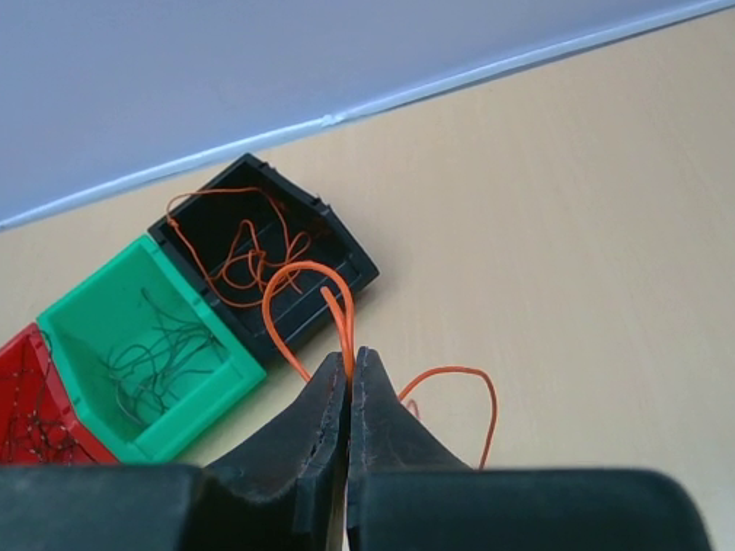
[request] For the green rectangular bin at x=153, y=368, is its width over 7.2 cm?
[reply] yes
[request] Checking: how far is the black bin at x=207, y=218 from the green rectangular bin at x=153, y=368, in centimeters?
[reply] 14.5 cm
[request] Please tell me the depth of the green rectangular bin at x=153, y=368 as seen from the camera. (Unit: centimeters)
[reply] 51.4 cm
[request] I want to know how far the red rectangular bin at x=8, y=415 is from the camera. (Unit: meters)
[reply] 0.504 m
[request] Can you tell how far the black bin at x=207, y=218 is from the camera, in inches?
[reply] 21.1 in
